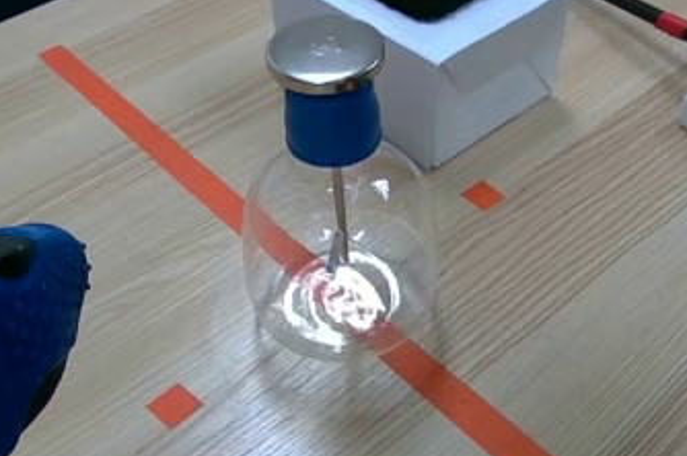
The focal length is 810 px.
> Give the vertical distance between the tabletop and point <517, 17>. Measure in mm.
Its height is 77 mm.
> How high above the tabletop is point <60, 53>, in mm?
Its height is 0 mm.
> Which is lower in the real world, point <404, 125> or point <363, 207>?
It's point <404, 125>.
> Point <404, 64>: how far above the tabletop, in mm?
Its height is 65 mm.
